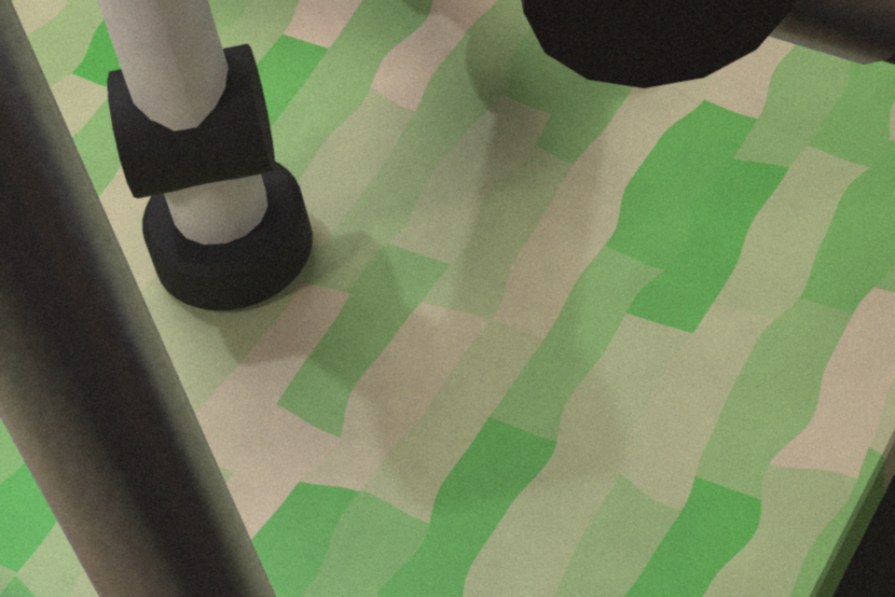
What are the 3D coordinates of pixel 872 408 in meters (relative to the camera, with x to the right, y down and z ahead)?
(0.197, 0.051, 1.125)

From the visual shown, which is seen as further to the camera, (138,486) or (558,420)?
(558,420)

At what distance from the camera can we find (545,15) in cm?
55.0

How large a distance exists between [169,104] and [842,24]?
23.43 inches

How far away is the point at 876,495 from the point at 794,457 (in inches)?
1.65

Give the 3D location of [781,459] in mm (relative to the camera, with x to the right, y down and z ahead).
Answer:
(154, 74, 1115)

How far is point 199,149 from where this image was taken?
114.2cm

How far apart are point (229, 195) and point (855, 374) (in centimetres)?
31.2

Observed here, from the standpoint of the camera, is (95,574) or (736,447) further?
(736,447)

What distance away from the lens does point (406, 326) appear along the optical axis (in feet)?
3.92

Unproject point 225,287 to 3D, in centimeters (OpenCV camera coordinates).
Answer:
(-11.0, -0.5, 120.1)

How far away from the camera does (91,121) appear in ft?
4.33

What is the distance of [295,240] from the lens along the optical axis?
1209mm

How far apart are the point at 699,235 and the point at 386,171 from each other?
0.563ft

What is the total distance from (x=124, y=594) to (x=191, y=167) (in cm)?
45.8

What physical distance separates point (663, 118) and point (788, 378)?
183 mm

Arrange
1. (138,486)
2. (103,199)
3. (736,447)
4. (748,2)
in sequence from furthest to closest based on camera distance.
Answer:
(103,199) → (736,447) → (138,486) → (748,2)

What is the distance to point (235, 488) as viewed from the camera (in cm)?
114.9

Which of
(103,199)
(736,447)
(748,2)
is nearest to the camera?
(748,2)

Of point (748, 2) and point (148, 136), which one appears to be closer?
point (748, 2)

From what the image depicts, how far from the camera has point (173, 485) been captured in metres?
0.69

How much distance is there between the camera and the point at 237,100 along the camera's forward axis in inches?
44.77

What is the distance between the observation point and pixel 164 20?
3.560 ft
